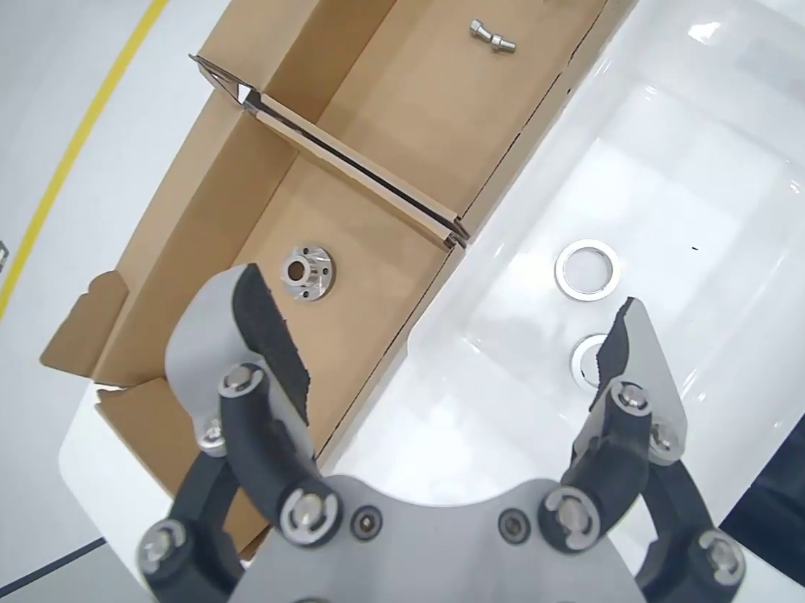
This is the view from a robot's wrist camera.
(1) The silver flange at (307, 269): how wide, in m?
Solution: I'd estimate 0.048 metres.
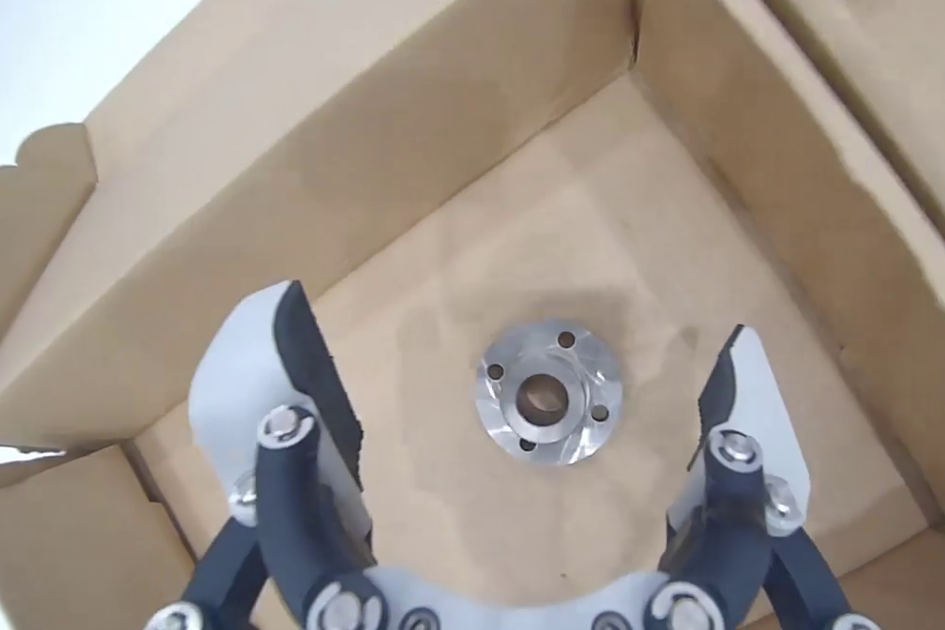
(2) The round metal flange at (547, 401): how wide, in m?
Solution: I'd estimate 0.056 metres.
